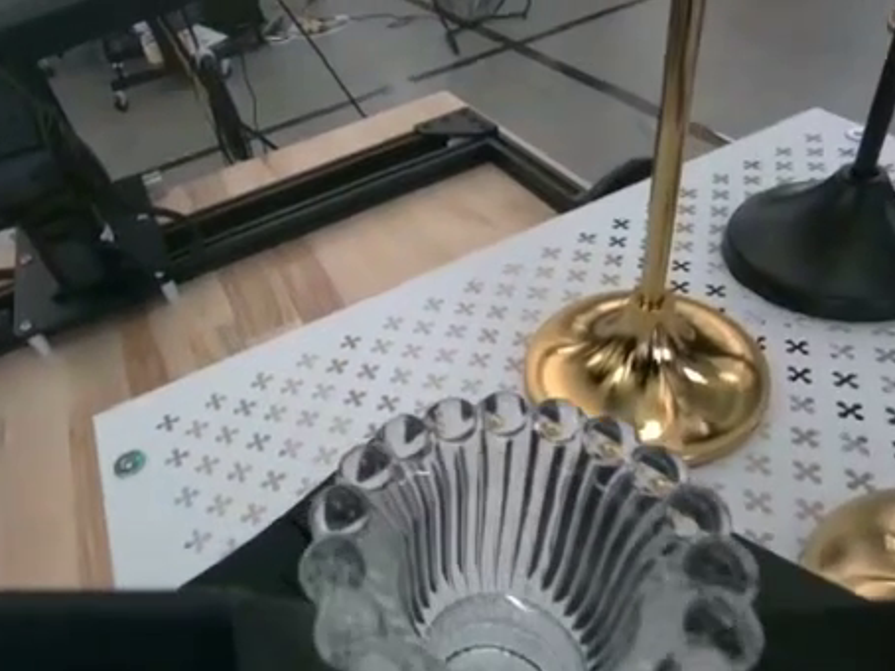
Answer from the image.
**Question:** gripper right or left of the black holder near (840, 249)?
**Answer:** Left.

**Question:** Based on this photo, does the placed gold holder near (639, 352) appear left of the end effector?
**Answer:** No.

**Question:** Does moving the gripper forward 6 cm result in the fingertips passing the black holder near (840, 249)?
**Answer:** No.

